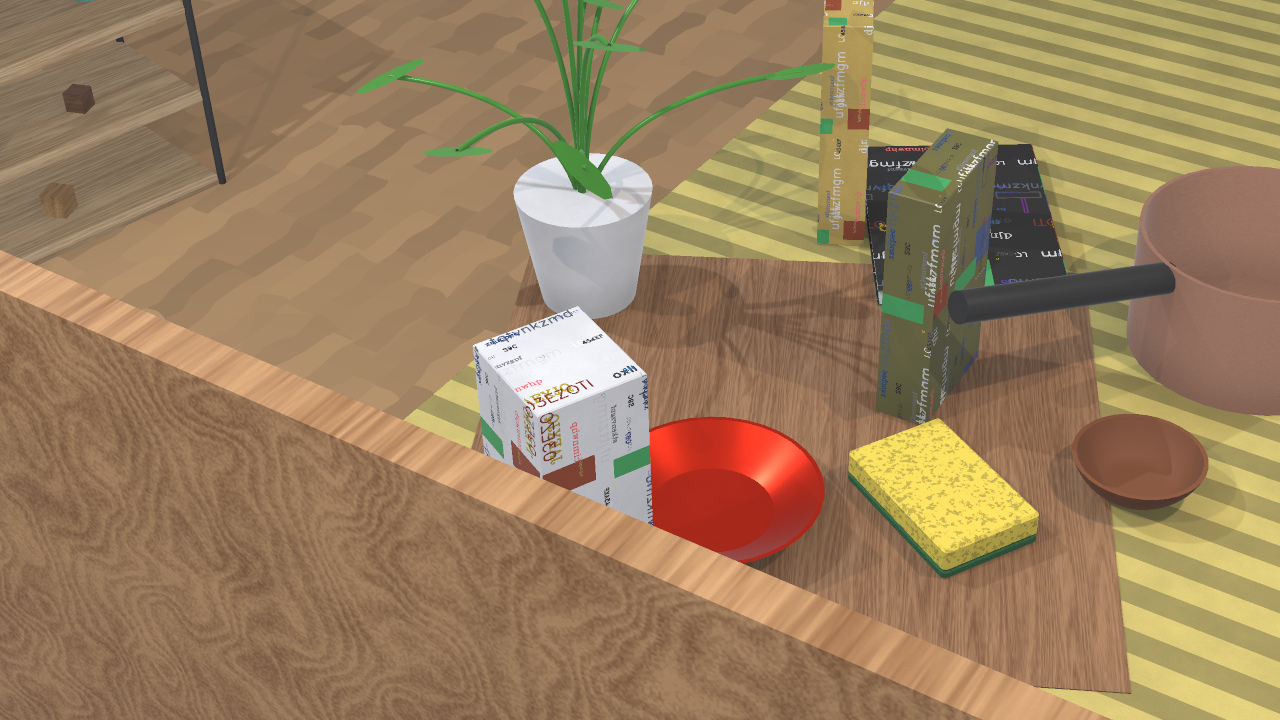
straight-line distance the sponge at <942, 497> to the plate at <733, 486> (m) = 0.14
Euclidean the surface at <381, 572>–the surface at <1067, 465> (m) = 0.65
depth to the sponge at <942, 497> (m) = 1.17
the box at <931, 270> distance from viewpoint (m) = 1.19
range to the plate at <733, 486> (m) = 1.22
